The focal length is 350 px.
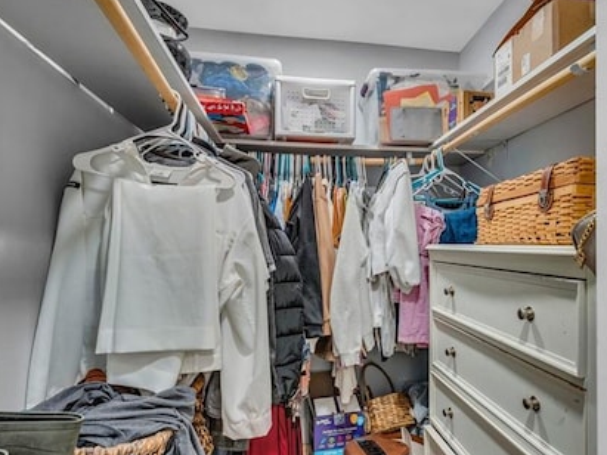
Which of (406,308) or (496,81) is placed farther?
(406,308)

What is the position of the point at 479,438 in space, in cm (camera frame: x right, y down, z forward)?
(54, 65, 100)

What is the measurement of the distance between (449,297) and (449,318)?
8 centimetres

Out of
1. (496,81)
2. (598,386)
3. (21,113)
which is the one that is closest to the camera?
(598,386)

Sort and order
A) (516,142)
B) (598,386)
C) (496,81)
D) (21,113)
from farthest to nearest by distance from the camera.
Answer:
(516,142), (496,81), (21,113), (598,386)

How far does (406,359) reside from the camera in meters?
2.02

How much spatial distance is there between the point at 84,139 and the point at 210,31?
1.27 meters

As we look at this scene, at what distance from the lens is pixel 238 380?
1043mm

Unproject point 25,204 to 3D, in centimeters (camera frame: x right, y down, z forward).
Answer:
(-60, -5, 87)

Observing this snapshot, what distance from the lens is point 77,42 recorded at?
85 centimetres

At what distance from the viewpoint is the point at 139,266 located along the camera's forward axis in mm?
928

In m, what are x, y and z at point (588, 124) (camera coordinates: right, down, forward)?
(0.99, -0.35, 1.11)

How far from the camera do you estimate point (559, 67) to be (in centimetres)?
94

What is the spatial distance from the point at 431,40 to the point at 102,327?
210 cm

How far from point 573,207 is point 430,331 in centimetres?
80

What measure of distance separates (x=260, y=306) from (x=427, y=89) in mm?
1368

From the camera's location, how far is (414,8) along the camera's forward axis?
173 cm

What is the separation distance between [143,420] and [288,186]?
121 centimetres

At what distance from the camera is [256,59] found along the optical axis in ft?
5.86

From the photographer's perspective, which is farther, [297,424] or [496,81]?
[297,424]

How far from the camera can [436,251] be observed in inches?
53.3

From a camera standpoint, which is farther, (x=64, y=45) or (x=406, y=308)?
(x=406, y=308)

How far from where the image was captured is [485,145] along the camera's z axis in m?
1.71
